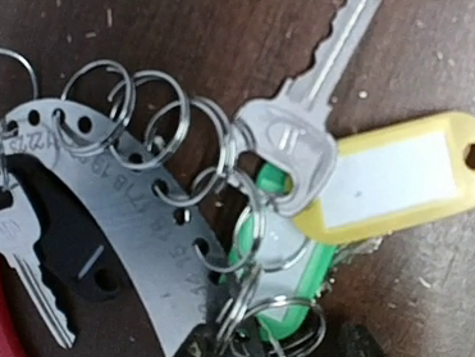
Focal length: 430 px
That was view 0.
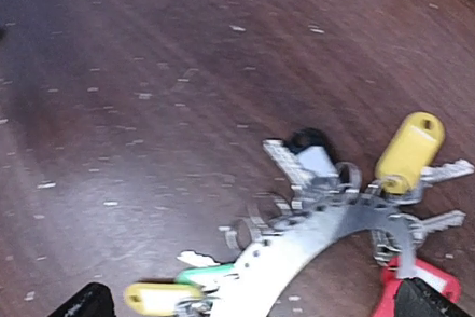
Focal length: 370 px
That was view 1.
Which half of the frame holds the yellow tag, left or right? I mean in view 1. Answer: right
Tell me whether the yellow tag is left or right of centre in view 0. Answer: right
